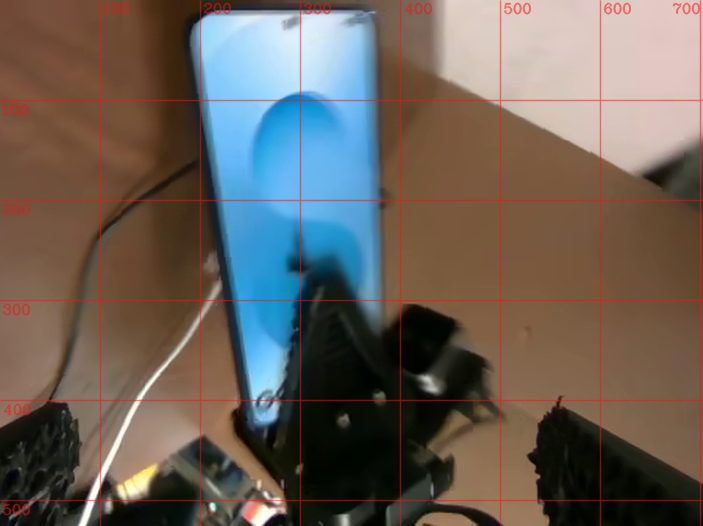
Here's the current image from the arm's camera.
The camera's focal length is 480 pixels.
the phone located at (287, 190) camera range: 7.1 inches.
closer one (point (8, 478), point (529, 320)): Point (8, 478).
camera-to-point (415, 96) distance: 31.6 inches.
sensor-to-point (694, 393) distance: 29.4 inches.
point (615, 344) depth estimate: 30.6 inches.
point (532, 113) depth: 31.3 inches.
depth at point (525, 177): 32.3 inches.
